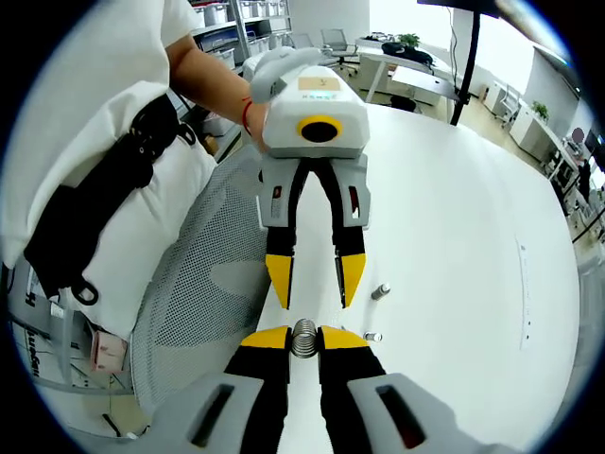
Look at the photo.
Is the spot at pixel 337,64 or is the spot at pixel 349,118 the farther one from the camera?
Answer:
The spot at pixel 337,64.
From the camera, how far is the spot at pixel 135,196?
Answer:
Roughly 127 mm.
Determine whether the spot at pixel 299,201 is positioned at a distance of less than 200 mm from the camera.
Answer:
Nope.
Say how far the spot at pixel 394,357 is from the spot at pixel 192,163.
Answer:
Roughly 392 mm.
